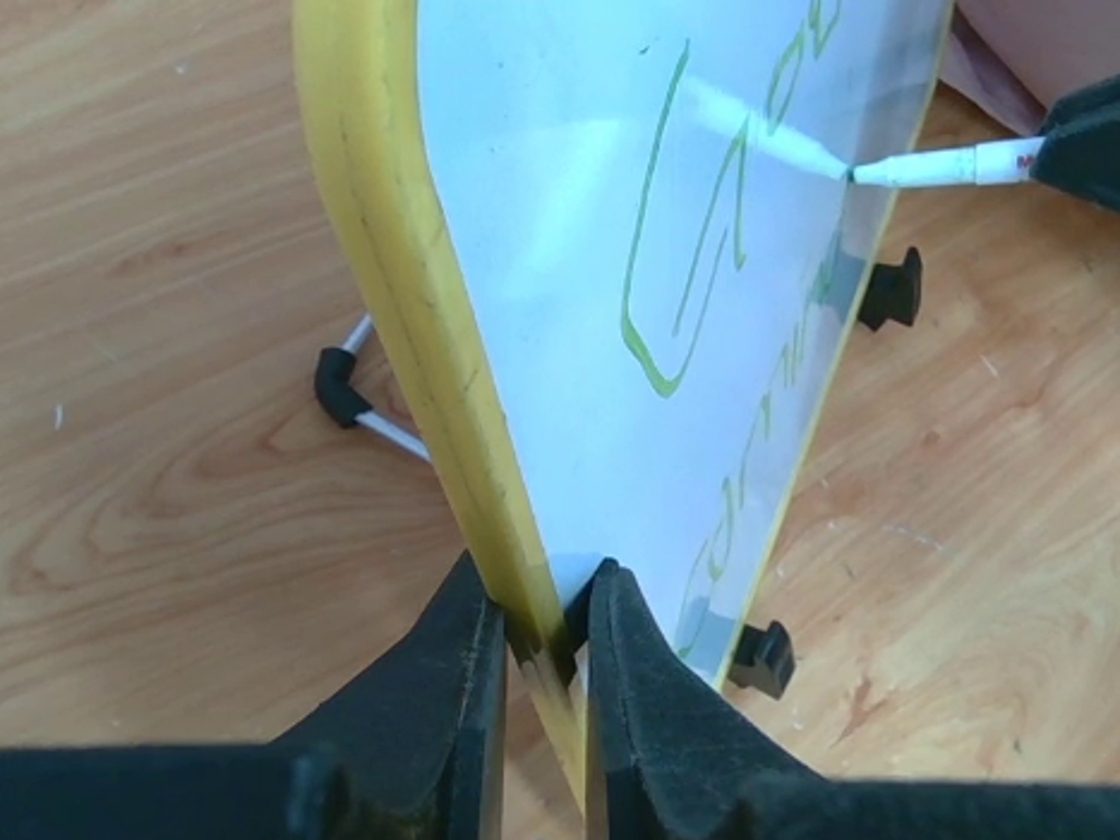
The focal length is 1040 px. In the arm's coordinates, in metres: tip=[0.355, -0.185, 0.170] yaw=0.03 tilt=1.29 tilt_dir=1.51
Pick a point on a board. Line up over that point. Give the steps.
Board: at (612, 54)
Going straight down, the gripper lands at: (545, 583)
Offset right in the image ≈ -0.016 m, after correcting for the viewing angle (in raw pixels, the point is right of the landing spot)
Offset up in the image ≈ 0.033 m
Image right, in the arm's axes = (cos(yaw), sin(yaw)) = (cos(0.03), sin(0.03)) = (1.000, 0.030)
Image up, in the arm's axes = (-sin(yaw), cos(yaw)) = (-0.030, 1.000)
Move = offset right * image right + offset up * image up = -0.016 * (1.000, 0.030) + 0.033 * (-0.030, 1.000) = (-0.017, 0.033) m
Goal = tip + move = (0.355, -0.185) + (-0.017, 0.033) = (0.338, -0.152) m
Distance to move = sqrt((-0.017)^2 + 0.033^2) = 0.037 m
Lined up before the move (within 0.02 m)? 0.037 >= 0.02, so no
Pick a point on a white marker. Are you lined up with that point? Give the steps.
White marker: at (994, 162)
Going straight down, the gripper lands at: (545, 583)
Offset right in the image ≈ 0.116 m
Offset up in the image ≈ 0.121 m
Image right, in the arm's axes = (cos(yaw), sin(yaw)) = (cos(0.03), sin(0.03)) = (1.000, 0.030)
Image up, in the arm's axes = (-sin(yaw), cos(yaw)) = (-0.030, 1.000)
Move = offset right * image right + offset up * image up = 0.116 * (1.000, 0.030) + 0.121 * (-0.030, 1.000) = (0.112, 0.124) m
Goal = tip + move = (0.355, -0.185) + (0.112, 0.124) = (0.467, -0.061) m
Distance to move = sqrt(0.112^2 + 0.124^2) = 0.167 m
Lined up (within 0.02 m)? 0.167 >= 0.02, so no
